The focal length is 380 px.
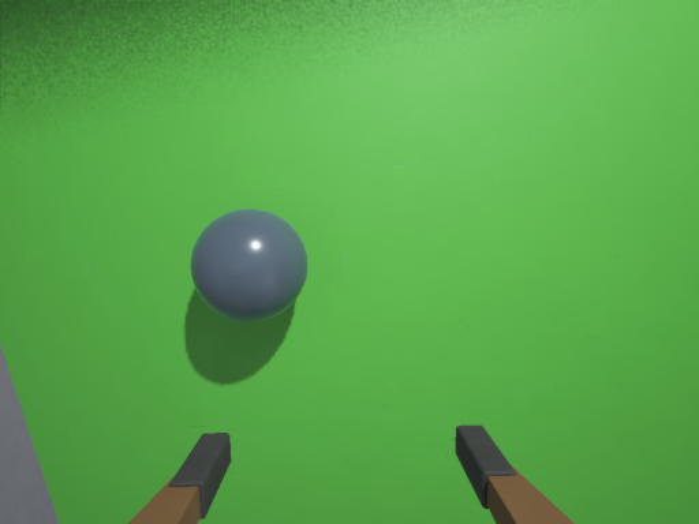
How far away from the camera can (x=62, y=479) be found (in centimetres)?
30.0

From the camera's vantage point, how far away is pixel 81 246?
0.927ft

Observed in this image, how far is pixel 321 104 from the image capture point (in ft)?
0.899

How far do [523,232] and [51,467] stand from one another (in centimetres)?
40.5

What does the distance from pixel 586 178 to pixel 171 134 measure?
30.3 cm

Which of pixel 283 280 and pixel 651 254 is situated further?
pixel 651 254

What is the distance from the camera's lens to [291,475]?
30.1 cm

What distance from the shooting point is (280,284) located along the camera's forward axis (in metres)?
0.222

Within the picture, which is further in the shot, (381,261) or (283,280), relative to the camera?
(381,261)

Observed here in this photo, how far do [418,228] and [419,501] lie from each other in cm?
21.5

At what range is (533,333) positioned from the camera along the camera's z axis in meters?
0.291

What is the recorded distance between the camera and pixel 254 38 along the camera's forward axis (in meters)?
0.270

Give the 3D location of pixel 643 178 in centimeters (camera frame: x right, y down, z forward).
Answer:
(21.5, -6.1, 28.0)

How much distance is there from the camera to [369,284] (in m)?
0.287

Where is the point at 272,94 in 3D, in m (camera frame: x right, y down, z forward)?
(-0.055, -0.119, 0.273)

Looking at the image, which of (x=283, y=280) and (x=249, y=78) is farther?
(x=249, y=78)

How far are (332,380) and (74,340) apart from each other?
0.197m
